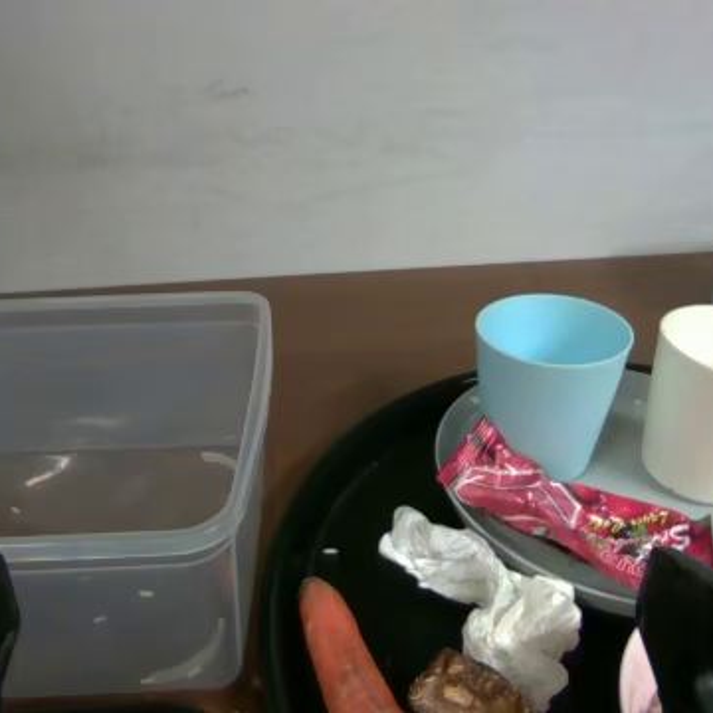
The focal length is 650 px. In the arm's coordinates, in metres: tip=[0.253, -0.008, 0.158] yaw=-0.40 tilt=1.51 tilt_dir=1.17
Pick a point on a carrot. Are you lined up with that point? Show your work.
Carrot: pixel (341, 644)
Spot straight below the gripper: below the image
Gap right in the image ≈ 0.000 m
Gap up in the image ≈ 0.095 m
Image right, in the arm's axes = (cos(yaw), sin(yaw)) = (cos(-0.40), sin(-0.40)) = (0.921, -0.389)
Image up, in the arm's axes = (-sin(yaw), cos(yaw)) = (0.389, 0.921)
Move = gap right × image right + gap up × image up = 0.000 × (0.921, -0.389) + 0.095 × (0.389, 0.921) = (0.037, 0.087) m
Target = tip + move = (0.253, -0.008) + (0.037, 0.087) = (0.290, 0.079) m
Distance to move = √(0.037² + 0.087²) = 0.095 m
Lined up (within 0.02 m)? 0.095 ≥ 0.02, so no
